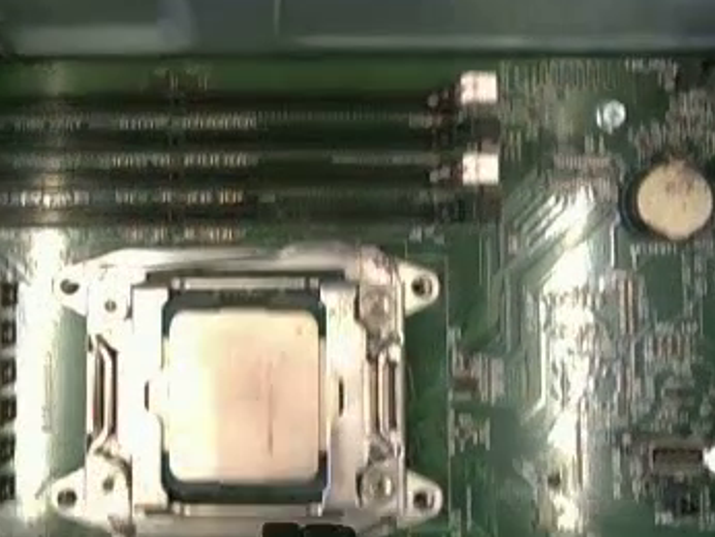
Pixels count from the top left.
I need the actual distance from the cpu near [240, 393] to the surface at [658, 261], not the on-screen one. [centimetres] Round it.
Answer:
12 cm
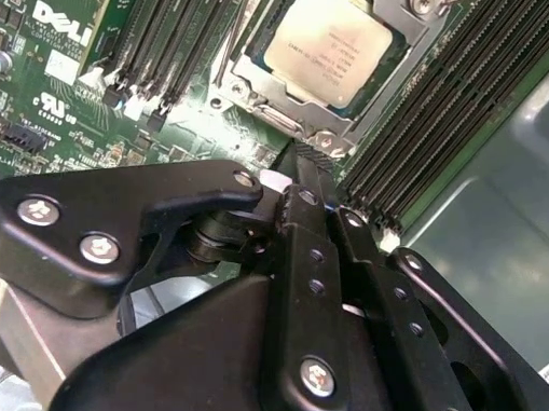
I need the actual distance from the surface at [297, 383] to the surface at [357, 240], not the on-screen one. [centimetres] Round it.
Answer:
7 cm
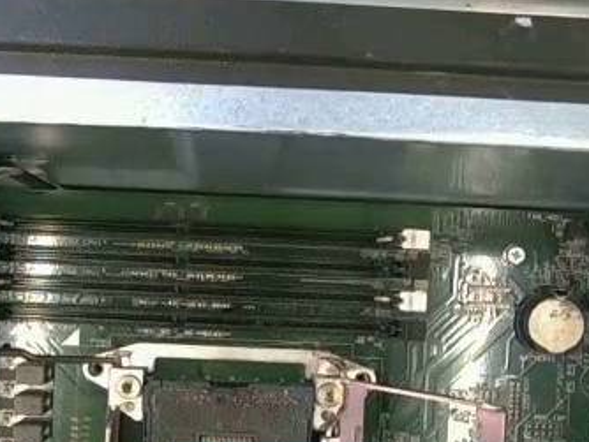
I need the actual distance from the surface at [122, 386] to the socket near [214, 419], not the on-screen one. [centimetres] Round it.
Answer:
3 cm
